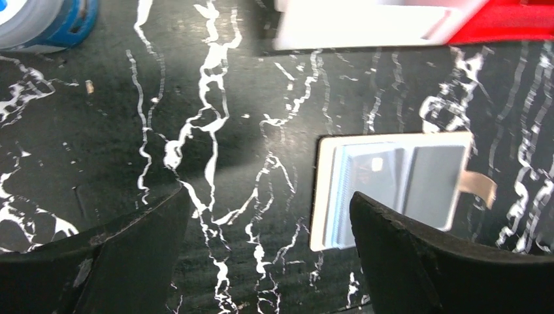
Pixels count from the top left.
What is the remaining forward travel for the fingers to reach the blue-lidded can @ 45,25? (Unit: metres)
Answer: 0.029 metres
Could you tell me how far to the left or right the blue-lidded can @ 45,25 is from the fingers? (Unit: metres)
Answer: Left: 0.087 metres
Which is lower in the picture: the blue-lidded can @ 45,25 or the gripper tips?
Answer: The gripper tips
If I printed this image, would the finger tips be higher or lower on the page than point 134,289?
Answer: Higher
